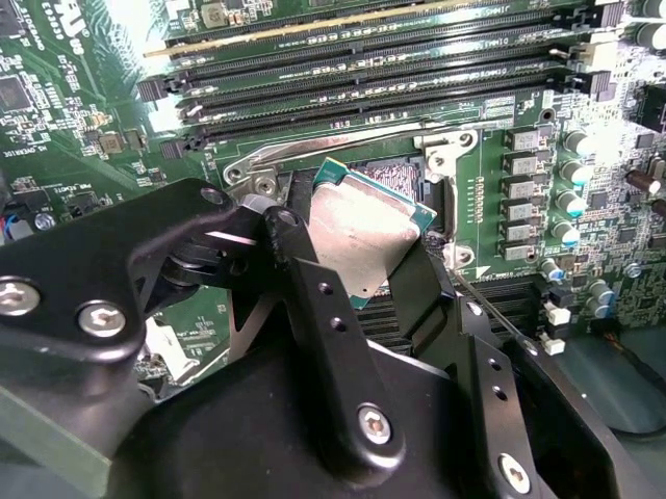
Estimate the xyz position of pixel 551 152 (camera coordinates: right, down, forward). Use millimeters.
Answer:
(90, -39, 168)

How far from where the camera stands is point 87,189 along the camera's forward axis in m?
0.17

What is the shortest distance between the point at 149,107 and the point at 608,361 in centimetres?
24.4

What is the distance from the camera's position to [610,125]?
0.536ft

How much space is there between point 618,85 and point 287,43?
0.414ft

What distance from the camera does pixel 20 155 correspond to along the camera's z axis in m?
0.16

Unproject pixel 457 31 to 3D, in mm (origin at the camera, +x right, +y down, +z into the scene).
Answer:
(44, -76, 143)

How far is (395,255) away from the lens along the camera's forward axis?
15.0 centimetres

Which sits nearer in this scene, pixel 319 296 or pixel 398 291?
pixel 319 296

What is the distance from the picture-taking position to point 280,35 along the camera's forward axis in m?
0.14

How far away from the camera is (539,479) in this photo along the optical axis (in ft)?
0.23

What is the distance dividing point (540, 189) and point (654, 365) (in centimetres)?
11.1

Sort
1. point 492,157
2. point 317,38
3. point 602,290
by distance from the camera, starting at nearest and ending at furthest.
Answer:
point 317,38
point 492,157
point 602,290

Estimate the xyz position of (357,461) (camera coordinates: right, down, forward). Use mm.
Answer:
(4, 32, 61)

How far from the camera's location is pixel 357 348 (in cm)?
7.8

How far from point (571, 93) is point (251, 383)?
146 millimetres

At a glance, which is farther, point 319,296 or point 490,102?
point 490,102

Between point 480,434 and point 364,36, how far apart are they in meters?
0.13

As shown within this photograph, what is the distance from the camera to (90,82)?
0.15 metres

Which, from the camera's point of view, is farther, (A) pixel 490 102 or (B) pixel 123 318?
(A) pixel 490 102

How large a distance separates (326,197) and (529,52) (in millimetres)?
90

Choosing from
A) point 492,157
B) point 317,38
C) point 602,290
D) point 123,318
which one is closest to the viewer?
point 123,318

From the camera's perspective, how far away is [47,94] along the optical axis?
0.15m
